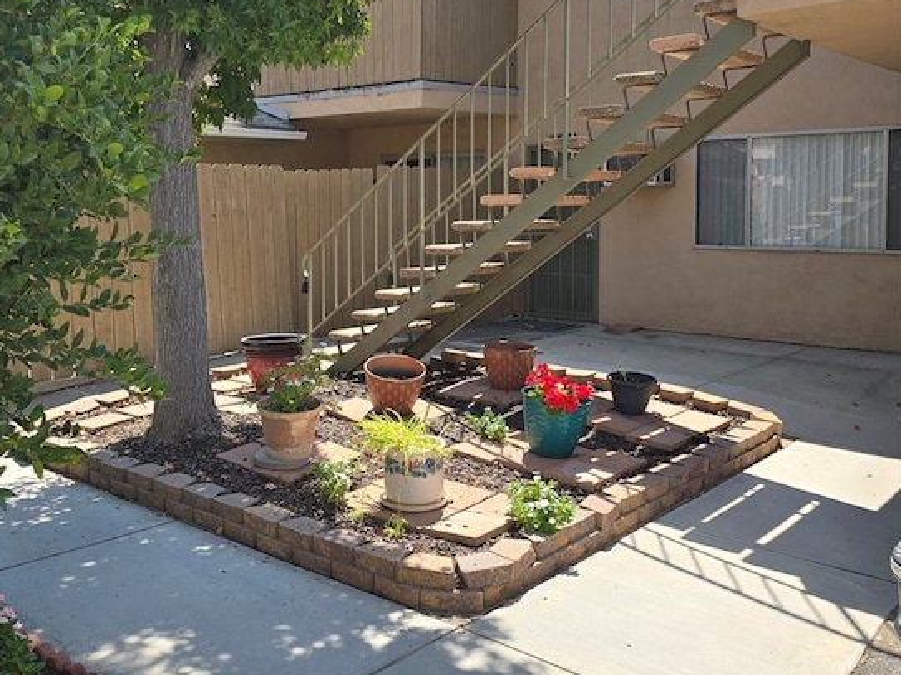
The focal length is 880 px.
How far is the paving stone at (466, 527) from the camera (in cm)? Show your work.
Endpoints: (427, 529), (507, 529)
Physical span ≈ 39.2 cm
Span in pixels = 507 - 427 = 80 px
Distance from the camera = focal length × physical span / span in pixels = 880 × 39.2 / 80 = 431.2 cm
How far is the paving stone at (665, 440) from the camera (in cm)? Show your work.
Endpoints: (642, 448), (691, 435)
Physical span ≈ 32.6 cm
Span in pixels = √((691 - 642)² + (448 - 435)²) = 51 px
Distance from the camera = focal length × physical span / span in pixels = 880 × 32.6 / 51 = 562.5 cm
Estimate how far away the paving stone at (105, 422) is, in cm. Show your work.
Endpoints: (77, 431), (128, 413)
Physical span ≈ 38.7 cm
Span in pixels = √((128 - 77)² + (431 - 413)²) = 54 px
Distance from the camera = focal length × physical span / span in pixels = 880 × 38.7 / 54 = 630.7 cm
